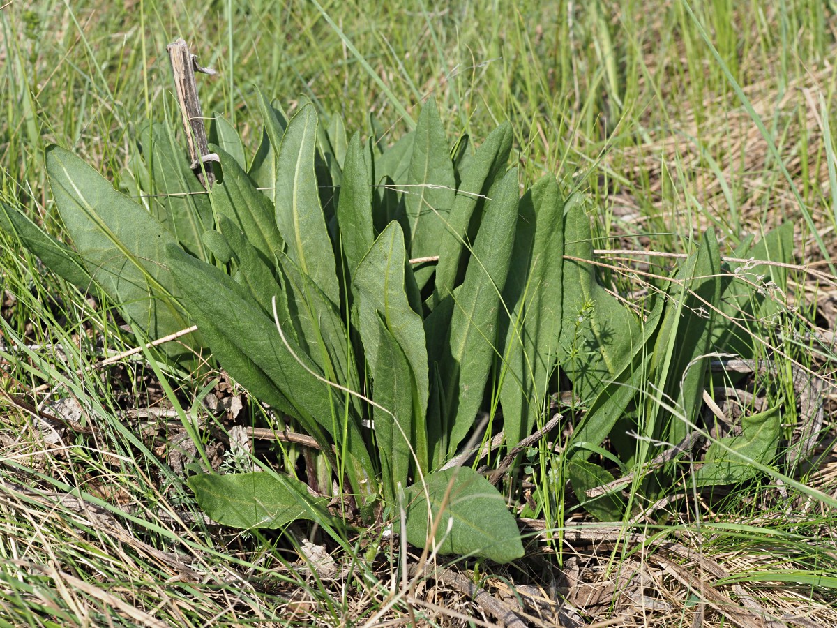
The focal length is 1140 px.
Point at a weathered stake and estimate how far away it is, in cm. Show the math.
Location: (192, 109)
Endpoints: (177, 40), (208, 188)
Apparent size = √((208 - 177)² + (188 - 40)²) = 151 px
Actual size ≈ 11.3 cm
Distance = focal length × actual size / apparent size = 1140 × 11.3 / 151 = 85.3 cm
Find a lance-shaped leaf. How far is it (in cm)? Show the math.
Location: (478, 317)
Endpoints: (440, 460), (513, 169)
Apparent size = √((513 - 440)² + (460 - 169)²) = 300 px
Actual size ≈ 21.3 cm
Distance = focal length × actual size / apparent size = 1140 × 21.3 / 300 = 80.9 cm
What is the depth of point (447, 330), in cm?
84.4
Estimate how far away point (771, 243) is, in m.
0.931
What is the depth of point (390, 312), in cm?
75.8
